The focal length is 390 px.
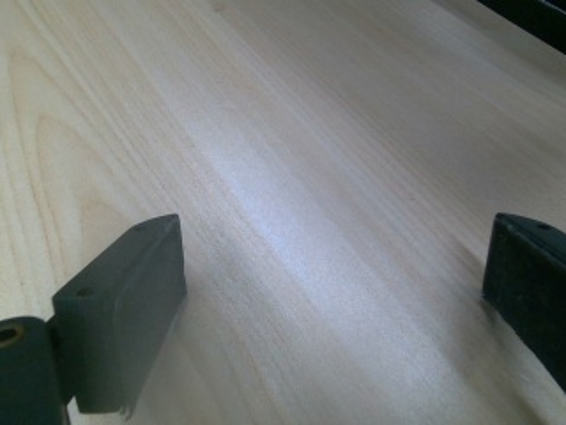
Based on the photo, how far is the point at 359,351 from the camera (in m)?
0.09

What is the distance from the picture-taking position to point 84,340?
0.06 meters

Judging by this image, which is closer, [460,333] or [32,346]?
[32,346]

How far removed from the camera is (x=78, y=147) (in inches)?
5.12

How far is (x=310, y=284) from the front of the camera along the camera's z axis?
10.3 centimetres

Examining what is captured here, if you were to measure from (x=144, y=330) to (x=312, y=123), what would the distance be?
0.09 m

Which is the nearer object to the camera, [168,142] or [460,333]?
[460,333]

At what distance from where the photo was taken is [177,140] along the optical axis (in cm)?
12.9

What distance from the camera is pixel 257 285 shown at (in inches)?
4.07

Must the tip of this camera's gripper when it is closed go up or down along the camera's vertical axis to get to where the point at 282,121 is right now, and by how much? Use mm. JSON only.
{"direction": "up", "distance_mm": 37}

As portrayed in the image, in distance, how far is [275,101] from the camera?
13.5cm

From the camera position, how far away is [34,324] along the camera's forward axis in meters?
0.06

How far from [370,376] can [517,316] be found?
0.116ft

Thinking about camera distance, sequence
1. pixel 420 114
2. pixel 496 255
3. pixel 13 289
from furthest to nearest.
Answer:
pixel 420 114
pixel 13 289
pixel 496 255

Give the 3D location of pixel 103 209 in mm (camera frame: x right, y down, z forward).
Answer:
(-54, -1, 118)

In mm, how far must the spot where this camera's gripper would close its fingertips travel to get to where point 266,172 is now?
28

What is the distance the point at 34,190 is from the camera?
0.12m

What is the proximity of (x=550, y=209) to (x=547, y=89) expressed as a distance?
0.05m

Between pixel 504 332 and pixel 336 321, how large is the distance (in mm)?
42

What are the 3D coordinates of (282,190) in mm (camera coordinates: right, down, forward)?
(0, -7, 117)

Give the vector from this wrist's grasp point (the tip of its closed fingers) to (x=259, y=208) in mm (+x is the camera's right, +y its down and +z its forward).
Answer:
(-21, -8, 3)

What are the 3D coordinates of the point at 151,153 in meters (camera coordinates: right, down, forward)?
(-0.043, -0.019, 0.127)

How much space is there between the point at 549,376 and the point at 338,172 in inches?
2.98

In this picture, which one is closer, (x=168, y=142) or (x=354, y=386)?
(x=354, y=386)

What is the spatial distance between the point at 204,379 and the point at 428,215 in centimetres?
7.5

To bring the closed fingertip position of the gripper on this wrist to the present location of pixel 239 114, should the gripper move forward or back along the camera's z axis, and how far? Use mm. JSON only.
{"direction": "forward", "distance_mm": 22}

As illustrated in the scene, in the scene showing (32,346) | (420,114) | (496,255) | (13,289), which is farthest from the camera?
(420,114)
